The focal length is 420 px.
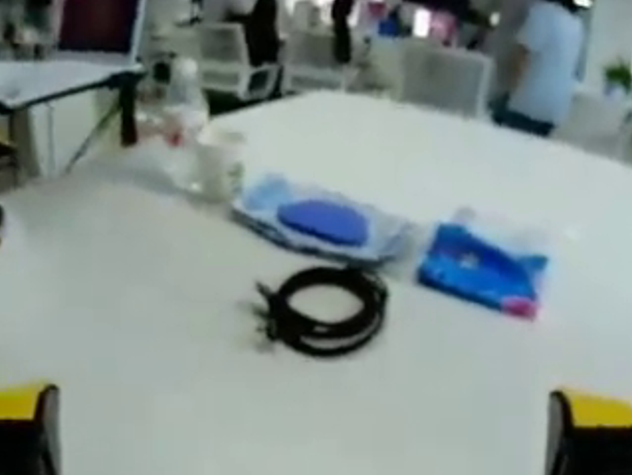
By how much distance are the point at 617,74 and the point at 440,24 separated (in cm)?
158.4

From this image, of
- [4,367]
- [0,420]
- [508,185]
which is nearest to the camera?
[0,420]

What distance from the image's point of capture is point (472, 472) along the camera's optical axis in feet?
0.764

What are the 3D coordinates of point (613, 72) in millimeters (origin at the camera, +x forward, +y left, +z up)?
(2655, -2493, 1312)

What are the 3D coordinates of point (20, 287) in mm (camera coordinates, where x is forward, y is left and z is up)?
(346, 295, -56)

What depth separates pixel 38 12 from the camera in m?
3.943

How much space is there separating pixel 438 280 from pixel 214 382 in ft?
0.773

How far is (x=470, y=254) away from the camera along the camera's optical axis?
0.429 m

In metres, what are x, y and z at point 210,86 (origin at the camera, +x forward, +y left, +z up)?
(2.935, 0.780, 1.129)

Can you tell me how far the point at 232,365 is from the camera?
0.306m

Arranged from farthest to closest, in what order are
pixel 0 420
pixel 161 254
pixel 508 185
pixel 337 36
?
1. pixel 337 36
2. pixel 508 185
3. pixel 161 254
4. pixel 0 420

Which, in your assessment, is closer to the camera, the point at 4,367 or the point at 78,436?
the point at 78,436

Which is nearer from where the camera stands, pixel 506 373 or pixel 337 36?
pixel 506 373

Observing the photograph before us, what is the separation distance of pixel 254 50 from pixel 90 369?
2.915 metres

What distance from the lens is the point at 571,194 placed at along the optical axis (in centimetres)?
66.7

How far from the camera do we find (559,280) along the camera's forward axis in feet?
1.417

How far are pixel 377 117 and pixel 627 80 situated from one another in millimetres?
2993

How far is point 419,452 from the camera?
24.9cm

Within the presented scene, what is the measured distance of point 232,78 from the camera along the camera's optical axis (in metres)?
2.807

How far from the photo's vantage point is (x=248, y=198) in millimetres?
510

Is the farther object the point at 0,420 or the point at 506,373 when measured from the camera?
the point at 506,373

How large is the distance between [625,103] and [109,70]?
3.324 meters

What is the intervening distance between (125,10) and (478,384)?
0.764 metres
